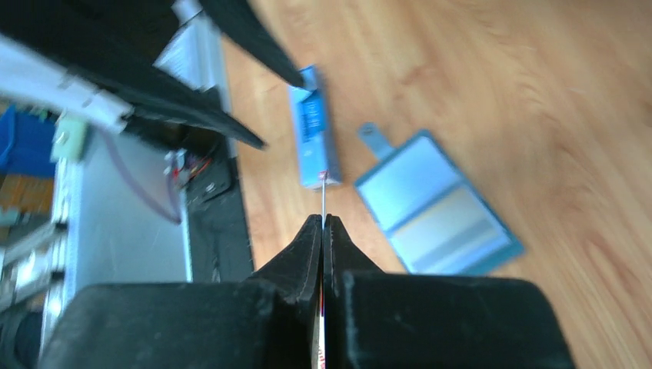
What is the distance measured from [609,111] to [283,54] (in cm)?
29.7

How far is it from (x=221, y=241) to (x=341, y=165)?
21.7cm

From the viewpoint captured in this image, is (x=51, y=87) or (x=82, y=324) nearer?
(x=82, y=324)

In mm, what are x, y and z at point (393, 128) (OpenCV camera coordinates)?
(84, -64, 391)

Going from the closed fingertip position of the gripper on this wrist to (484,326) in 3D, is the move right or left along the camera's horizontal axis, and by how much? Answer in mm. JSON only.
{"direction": "right", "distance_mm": 21}

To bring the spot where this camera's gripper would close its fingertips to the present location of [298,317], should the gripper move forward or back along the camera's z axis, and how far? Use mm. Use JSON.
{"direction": "back", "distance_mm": 102}

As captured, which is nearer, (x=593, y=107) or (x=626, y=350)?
(x=626, y=350)

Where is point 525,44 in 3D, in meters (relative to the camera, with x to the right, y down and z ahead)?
(0.209, -0.143, 0.336)

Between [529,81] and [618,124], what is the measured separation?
8.3 centimetres

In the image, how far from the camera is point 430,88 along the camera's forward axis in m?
0.38

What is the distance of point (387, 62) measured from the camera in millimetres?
415

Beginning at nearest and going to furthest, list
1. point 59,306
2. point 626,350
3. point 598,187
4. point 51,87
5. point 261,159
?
point 626,350
point 598,187
point 51,87
point 261,159
point 59,306

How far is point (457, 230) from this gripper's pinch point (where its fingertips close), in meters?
0.22

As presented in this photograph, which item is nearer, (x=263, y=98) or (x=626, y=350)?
(x=626, y=350)

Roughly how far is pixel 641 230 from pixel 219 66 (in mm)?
604

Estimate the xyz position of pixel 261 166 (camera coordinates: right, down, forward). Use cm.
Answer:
(-8.9, -2.4, 48.5)

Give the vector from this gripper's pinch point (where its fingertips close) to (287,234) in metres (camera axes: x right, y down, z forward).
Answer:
(-0.041, 0.050, 0.285)

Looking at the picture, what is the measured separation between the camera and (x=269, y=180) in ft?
1.55

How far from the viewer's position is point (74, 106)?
0.38m

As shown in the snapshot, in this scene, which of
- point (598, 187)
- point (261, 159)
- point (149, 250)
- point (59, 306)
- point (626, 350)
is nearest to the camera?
point (626, 350)

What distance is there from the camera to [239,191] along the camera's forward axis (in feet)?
1.62

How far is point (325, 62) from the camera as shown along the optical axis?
1.536 ft

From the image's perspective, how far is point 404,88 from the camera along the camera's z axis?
1.298 feet

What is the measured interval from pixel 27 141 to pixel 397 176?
8.323 ft

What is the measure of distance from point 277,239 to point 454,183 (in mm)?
234

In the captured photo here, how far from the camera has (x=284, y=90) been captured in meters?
0.50

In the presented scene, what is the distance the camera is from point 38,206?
2.39 meters
